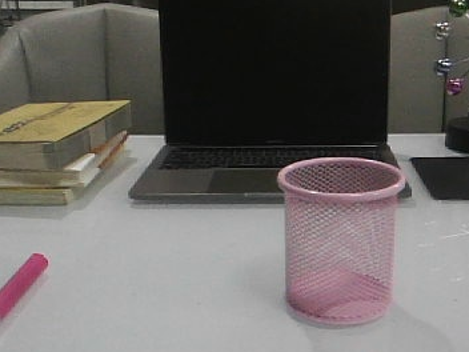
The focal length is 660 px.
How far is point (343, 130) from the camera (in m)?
0.879
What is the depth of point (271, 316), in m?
0.483
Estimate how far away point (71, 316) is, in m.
0.483
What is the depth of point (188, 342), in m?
0.451
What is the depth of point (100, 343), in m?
0.450
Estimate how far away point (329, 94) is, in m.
0.871
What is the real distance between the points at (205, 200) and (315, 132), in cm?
24.4
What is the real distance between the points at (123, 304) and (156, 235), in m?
0.144
